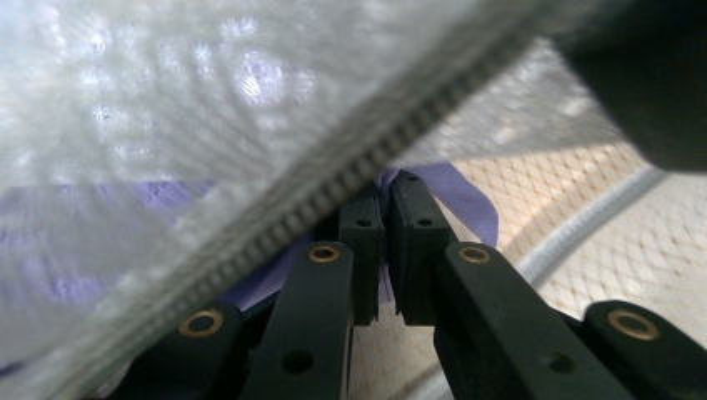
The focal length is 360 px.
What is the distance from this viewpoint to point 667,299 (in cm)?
12.7

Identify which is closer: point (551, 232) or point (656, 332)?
point (656, 332)

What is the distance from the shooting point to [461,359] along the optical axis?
6.6cm

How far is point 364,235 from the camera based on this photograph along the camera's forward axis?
80 millimetres

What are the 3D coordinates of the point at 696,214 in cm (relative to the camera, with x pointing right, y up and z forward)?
(13.9, -0.6, 14.6)

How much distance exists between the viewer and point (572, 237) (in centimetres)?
14.0

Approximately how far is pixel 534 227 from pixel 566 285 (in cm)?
2.5

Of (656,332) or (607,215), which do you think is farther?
(607,215)

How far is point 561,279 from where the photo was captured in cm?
12.9

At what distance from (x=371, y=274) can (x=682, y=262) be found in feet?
0.427

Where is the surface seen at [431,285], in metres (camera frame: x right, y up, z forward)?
(0.017, -0.019, 0.080)

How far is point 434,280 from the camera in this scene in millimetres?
77

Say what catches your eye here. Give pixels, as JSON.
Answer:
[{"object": "zipper", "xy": [334, 189]}]

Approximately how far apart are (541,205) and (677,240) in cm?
5.1

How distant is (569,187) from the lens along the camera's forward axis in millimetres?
153

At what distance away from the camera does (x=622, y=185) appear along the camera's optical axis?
0.154m

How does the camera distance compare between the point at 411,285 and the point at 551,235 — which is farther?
the point at 551,235

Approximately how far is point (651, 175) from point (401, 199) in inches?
5.40
